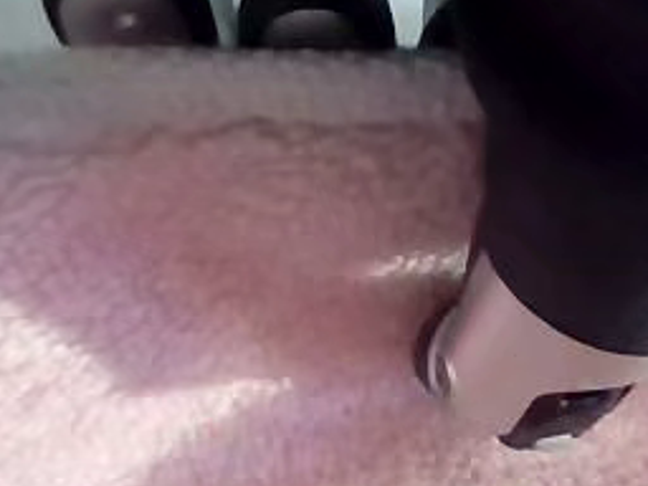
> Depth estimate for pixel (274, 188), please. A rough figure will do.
About 0.09 m.
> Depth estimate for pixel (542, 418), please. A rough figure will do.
About 0.08 m.
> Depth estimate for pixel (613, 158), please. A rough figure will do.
About 0.06 m.
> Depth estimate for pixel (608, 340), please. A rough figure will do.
About 0.07 m.
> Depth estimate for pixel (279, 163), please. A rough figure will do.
About 0.09 m.
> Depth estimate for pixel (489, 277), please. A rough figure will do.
About 0.07 m.
